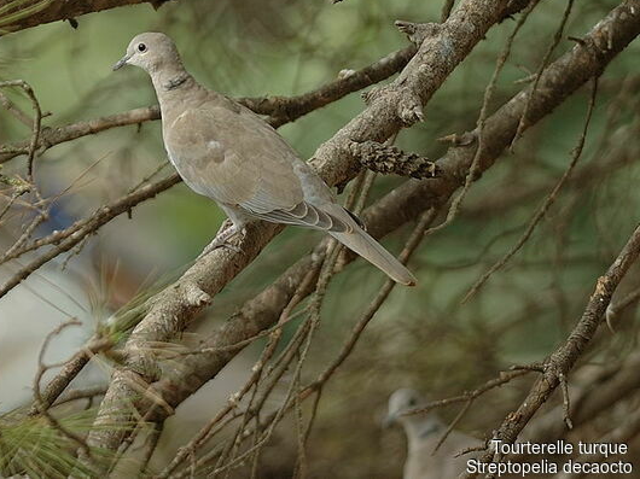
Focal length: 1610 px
Okay, and how long is the beige dove @ (244, 158)? In metres, please. Answer in JSON.
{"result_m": 0.29}
Please tell me the depth of the beige dove @ (244, 158) as seen from the camera. In metres, please. Answer in JSON.
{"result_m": 1.27}
